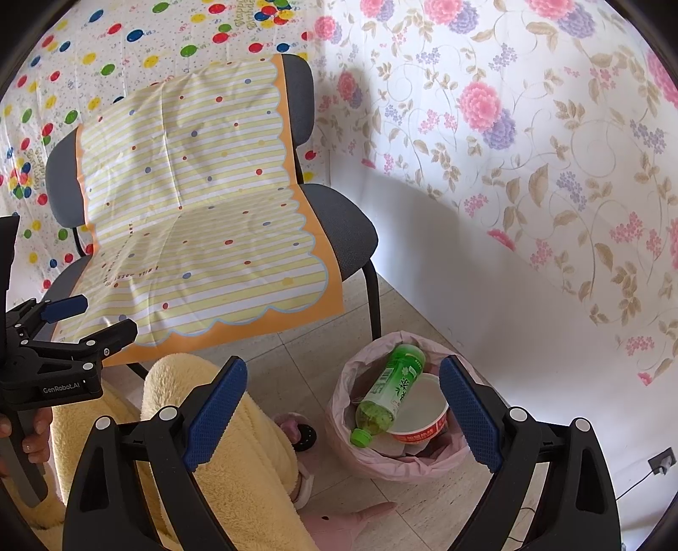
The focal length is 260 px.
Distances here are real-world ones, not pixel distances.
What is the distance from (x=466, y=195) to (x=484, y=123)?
0.182 m

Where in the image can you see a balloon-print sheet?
(106, 47)

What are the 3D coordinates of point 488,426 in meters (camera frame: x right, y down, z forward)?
(0.046, 0.044, 0.065)

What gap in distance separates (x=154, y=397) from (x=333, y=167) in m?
0.996

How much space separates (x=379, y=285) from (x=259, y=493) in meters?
0.853

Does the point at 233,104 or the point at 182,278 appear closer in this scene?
the point at 182,278

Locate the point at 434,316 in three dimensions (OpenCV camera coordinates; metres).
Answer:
(0.307, 0.093, 0.826)

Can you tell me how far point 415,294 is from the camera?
87.6 centimetres

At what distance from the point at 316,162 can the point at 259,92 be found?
0.532 metres

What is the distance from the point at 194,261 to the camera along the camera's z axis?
382 mm

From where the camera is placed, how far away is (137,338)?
0.296 metres

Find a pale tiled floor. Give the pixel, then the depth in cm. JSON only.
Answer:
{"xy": [305, 352], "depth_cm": 80.0}

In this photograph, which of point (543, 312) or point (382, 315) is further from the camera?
point (382, 315)

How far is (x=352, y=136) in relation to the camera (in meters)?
0.796

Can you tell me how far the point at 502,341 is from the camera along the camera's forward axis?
0.593 m

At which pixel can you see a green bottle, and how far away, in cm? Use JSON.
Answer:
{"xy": [390, 394], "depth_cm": 39.6}

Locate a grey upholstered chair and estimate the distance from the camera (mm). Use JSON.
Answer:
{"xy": [339, 229], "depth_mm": 418}

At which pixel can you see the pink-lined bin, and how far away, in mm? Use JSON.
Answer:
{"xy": [373, 458], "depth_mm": 347}

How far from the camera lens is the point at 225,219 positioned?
489 mm

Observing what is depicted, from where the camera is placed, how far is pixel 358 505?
483mm

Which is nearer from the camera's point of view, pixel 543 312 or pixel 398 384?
pixel 398 384

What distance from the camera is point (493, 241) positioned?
52.3cm
